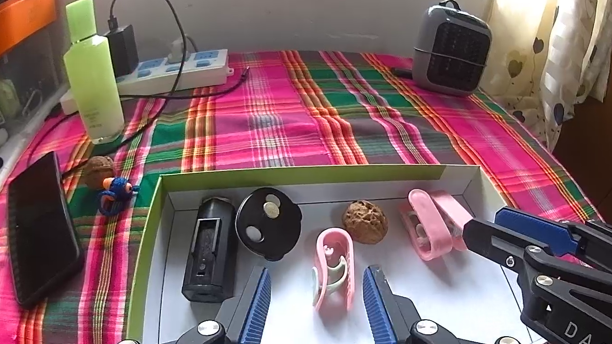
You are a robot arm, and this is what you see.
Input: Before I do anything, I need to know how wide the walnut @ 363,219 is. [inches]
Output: Just about 1.0 in.
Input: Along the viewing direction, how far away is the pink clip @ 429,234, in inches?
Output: Its depth is about 6.6 in.
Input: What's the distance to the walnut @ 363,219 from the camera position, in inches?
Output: Roughly 6.7 in.
